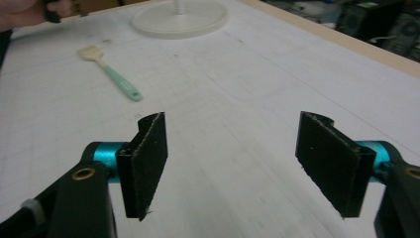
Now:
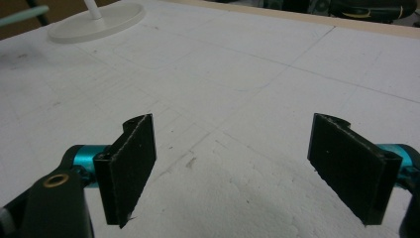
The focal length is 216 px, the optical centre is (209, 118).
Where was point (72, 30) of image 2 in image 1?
[155, 22]
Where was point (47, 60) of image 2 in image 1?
[129, 54]
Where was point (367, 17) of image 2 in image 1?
out of view
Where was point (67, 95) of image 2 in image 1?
[149, 108]
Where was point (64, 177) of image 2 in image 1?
on the gripper
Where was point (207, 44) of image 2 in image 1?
[300, 82]
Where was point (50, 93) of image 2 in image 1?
[131, 99]
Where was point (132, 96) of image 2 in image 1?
[216, 132]
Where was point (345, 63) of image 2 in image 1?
out of view
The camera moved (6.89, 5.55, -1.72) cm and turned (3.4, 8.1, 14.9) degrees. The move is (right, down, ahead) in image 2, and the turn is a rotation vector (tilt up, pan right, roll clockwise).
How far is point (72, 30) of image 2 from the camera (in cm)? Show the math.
Match in image 1: (155, 22)
Lens distortion: small
Without the rotation = (155, 22) rotated by (-3.4, -8.1, -14.9) degrees = (101, 54)
Shift in x = 101 - 72 = 29 px
Pixels from centre = 101 - 209 = -108 px
Depth = (focal length * move right - pixels from centre * move ahead) / shift = (216 * 6.89 - (-108) * (-1.72)) / 29 = (1488.24 - 185.76) / 29 = 1302.48 / 29 = 44.9 cm
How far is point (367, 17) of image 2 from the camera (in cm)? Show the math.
Match in image 1: out of view, so can't triangulate
Depth by eye ≈ 83.9 cm
